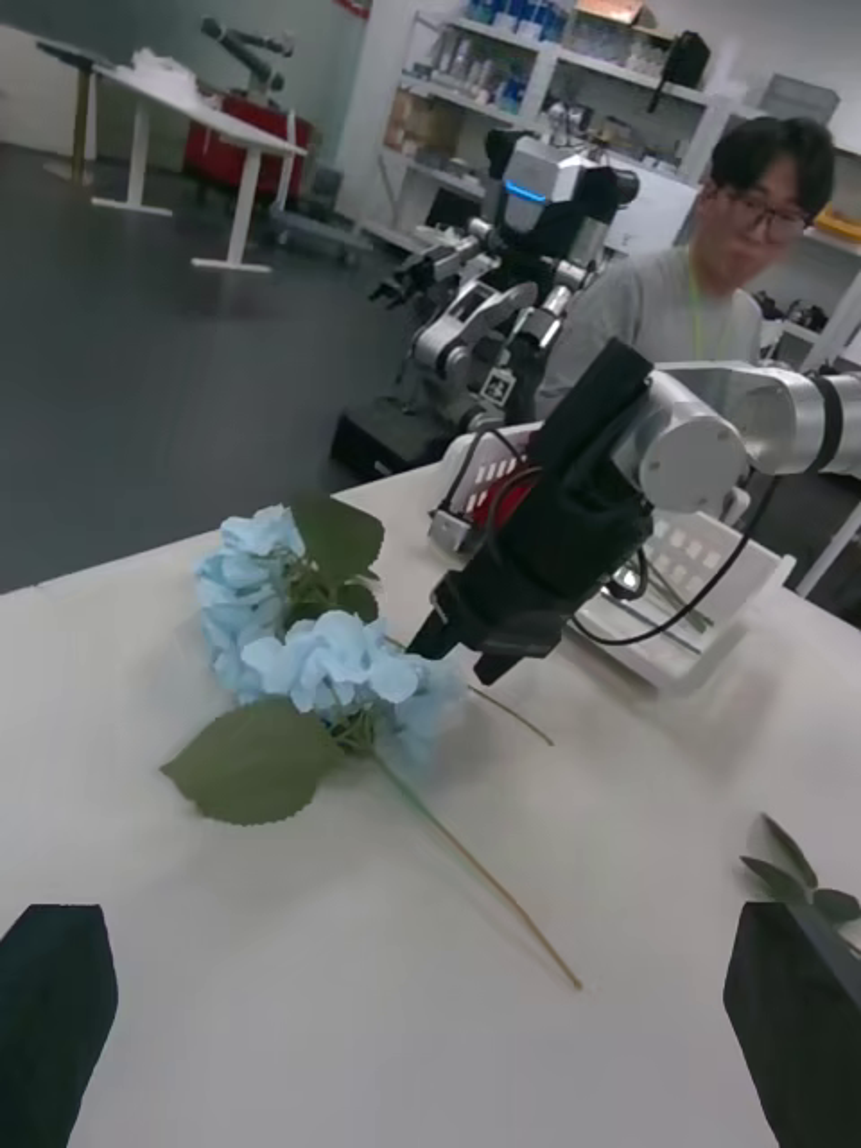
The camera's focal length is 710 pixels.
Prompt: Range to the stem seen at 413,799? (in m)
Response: 0.500 meters

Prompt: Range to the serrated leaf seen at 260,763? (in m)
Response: 0.446 meters

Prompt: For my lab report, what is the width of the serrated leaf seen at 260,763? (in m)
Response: 0.090 meters

